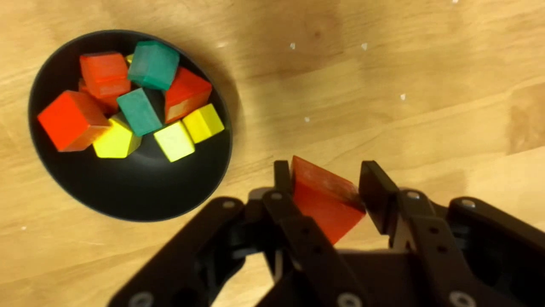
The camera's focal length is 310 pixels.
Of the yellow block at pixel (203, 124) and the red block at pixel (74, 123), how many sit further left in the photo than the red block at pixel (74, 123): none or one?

none

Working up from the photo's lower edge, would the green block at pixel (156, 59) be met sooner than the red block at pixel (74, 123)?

no

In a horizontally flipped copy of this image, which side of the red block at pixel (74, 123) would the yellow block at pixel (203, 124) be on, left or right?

left

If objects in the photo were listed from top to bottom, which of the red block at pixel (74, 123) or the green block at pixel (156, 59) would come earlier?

the green block

